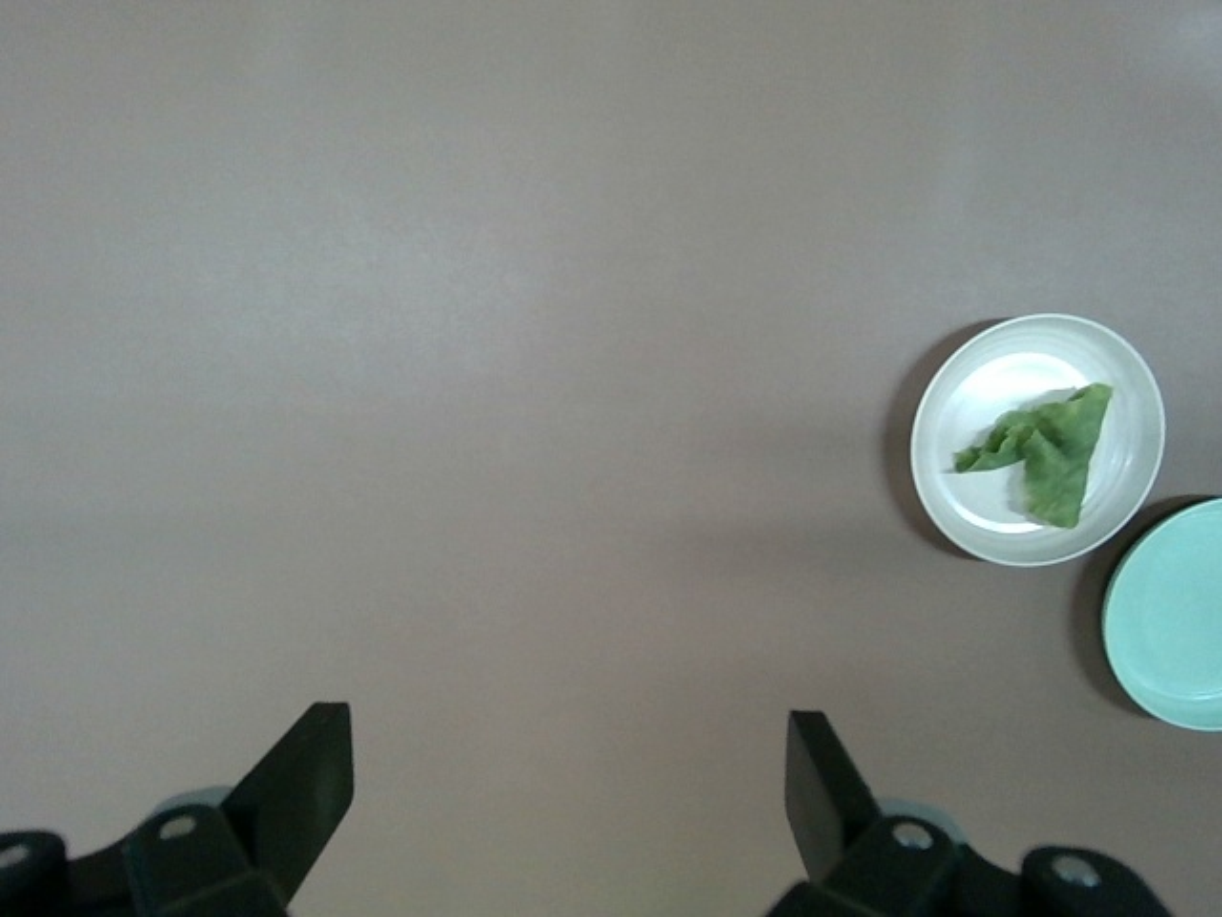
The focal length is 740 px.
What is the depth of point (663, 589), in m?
0.611
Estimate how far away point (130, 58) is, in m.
0.549
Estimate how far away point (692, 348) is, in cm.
58.3
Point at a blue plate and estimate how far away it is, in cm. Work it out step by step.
Position in the image: (1165, 593)
Endpoints: (1162, 524), (1162, 717)
Size in the image = 717 - 524 = 193 px
Actual size ~ 16.5 cm
Distance = focal length * actual size / size in the image = 740 * 16.5 / 193 = 63.3 cm
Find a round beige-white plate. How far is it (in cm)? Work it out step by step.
Position in the image: (1028, 362)
Endpoints: (911, 439), (1163, 439)
Size in the image = 1163 - 911 = 252 px
Actual size ~ 19.9 cm
Distance = focal length * actual size / size in the image = 740 * 19.9 / 252 = 58.4 cm
